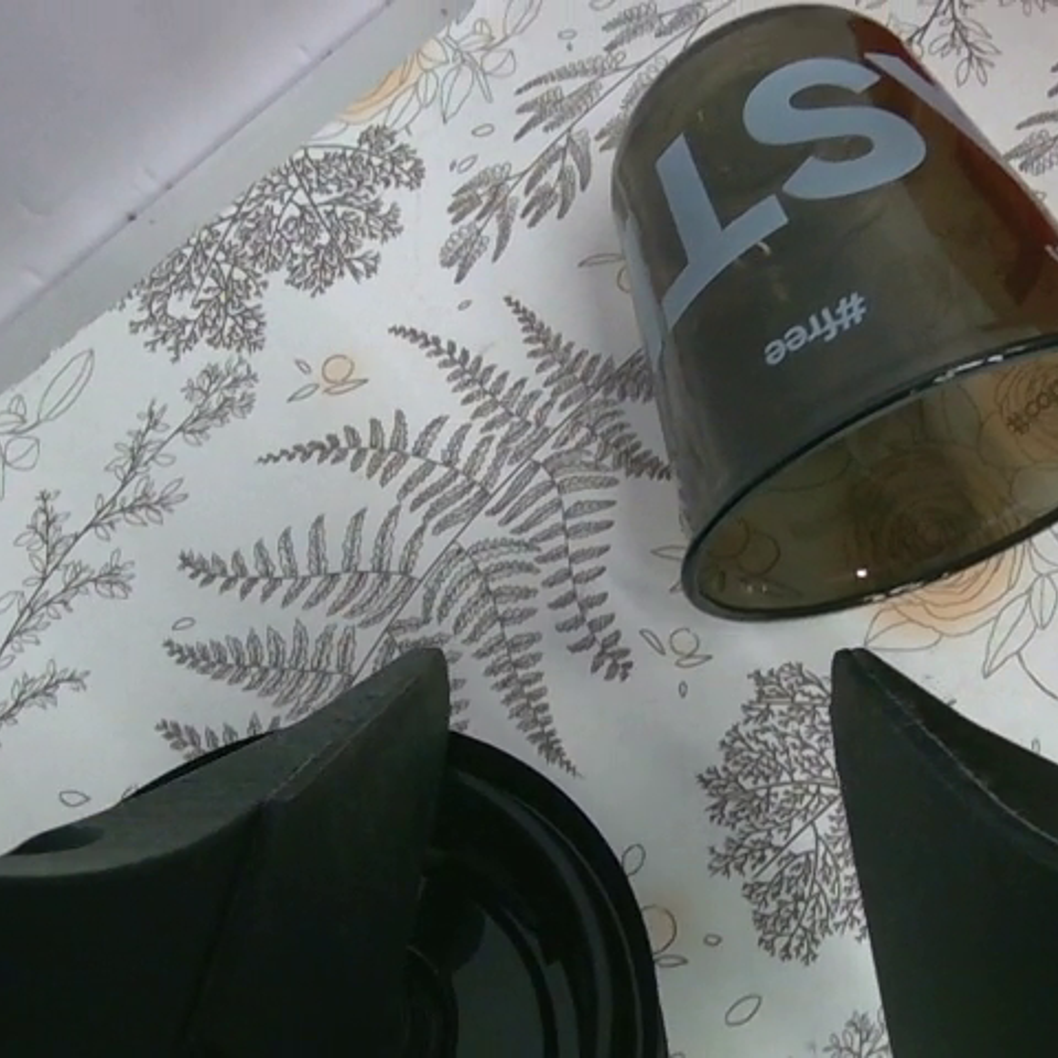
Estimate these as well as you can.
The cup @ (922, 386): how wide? approx. 0.069 meters
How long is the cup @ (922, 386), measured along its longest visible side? approx. 0.109 meters
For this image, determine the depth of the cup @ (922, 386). approx. 0.121 meters
